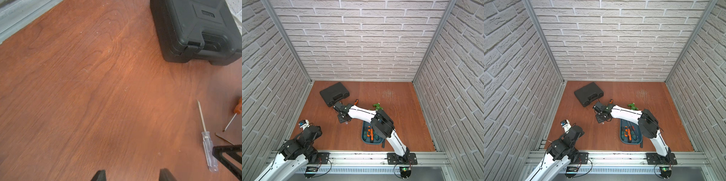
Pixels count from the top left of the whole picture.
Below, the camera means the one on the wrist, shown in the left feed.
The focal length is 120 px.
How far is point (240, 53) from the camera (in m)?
0.314
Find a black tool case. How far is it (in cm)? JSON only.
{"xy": [196, 28], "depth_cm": 26.3}
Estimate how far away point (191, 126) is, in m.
0.265
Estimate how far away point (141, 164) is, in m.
0.209
